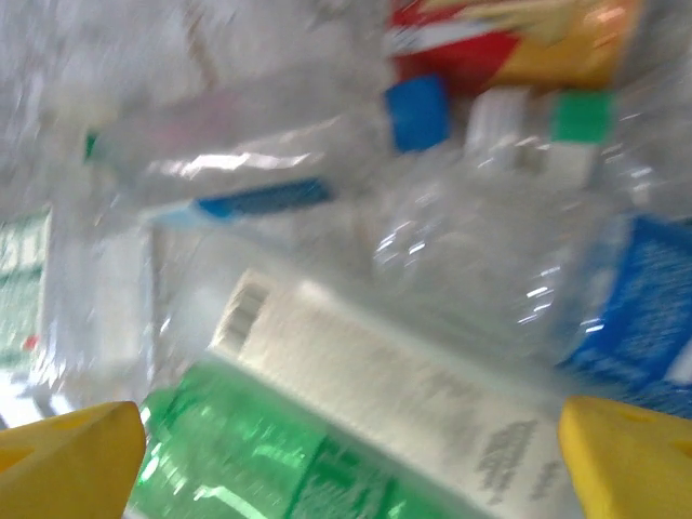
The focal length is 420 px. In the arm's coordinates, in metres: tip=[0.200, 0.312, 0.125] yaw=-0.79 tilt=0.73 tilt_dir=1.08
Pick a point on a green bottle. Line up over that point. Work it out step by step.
Green bottle: at (270, 464)
Where the gripper would land: (389, 401)
Error right in the image ≈ -0.046 m
Error up in the image ≈ -0.024 m
Image right, in the arm's axes = (cos(yaw), sin(yaw)) = (cos(-0.79), sin(-0.79)) = (0.704, -0.710)
Image up, in the arm's axes = (-sin(yaw), cos(yaw)) = (0.710, 0.704)
Move = error right * image right + error up * image up = -0.046 * (0.704, -0.710) + (-0.024) * (0.710, 0.704) = (-0.049, 0.016) m
Goal = tip + move = (0.200, 0.312) + (-0.049, 0.016) = (0.151, 0.328) m
Length of the move = sqrt((-0.049)^2 + 0.016^2) = 0.052 m
Lined up before moving (within 0.02 m)? 0.052 >= 0.02, so no
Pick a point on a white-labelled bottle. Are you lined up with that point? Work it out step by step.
White-labelled bottle: at (400, 389)
Where the gripper would land: (389, 401)
Error right in the image ≈ 0.004 m
Error up in the image ≈ 0.004 m
Image right, in the arm's axes = (cos(yaw), sin(yaw)) = (cos(-0.79), sin(-0.79)) = (0.704, -0.710)
Image up, in the arm's axes = (-sin(yaw), cos(yaw)) = (0.710, 0.704)
Move = error right * image right + error up * image up = 0.004 * (0.704, -0.710) + 0.004 * (0.710, 0.704) = (0.006, 0.000) m
Goal = tip + move = (0.200, 0.312) + (0.006, 0.000) = (0.206, 0.312) m
Length of the move = sqrt(0.006^2 + 0.000^2) = 0.006 m
Lined up (within 0.02 m)? 0.006 < 0.02, so yes
